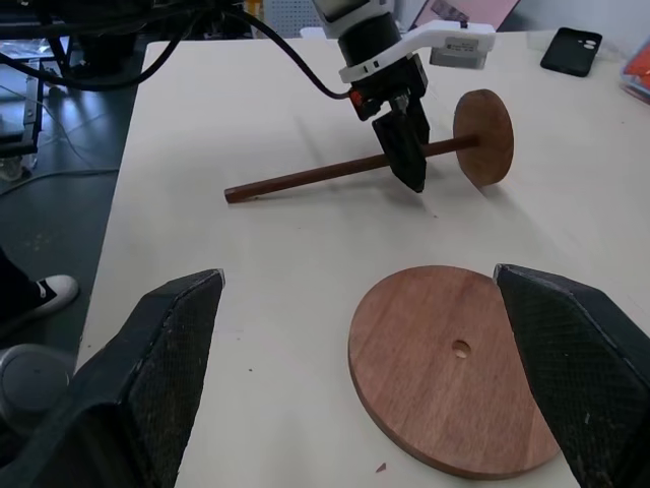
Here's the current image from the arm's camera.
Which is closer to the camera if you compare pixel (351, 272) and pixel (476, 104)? Pixel (351, 272) is in front.
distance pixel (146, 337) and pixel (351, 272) Roughly 0.240 m in a straight line.
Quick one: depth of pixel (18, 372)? 0.341 m, roughly.
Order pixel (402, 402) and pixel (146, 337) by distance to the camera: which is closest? The closer one is pixel (146, 337).
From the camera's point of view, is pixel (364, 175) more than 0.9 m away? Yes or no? no
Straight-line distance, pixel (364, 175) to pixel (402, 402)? 0.223 m
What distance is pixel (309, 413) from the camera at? 0.226 m.
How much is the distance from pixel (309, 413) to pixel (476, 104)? My estimate is 0.292 m.
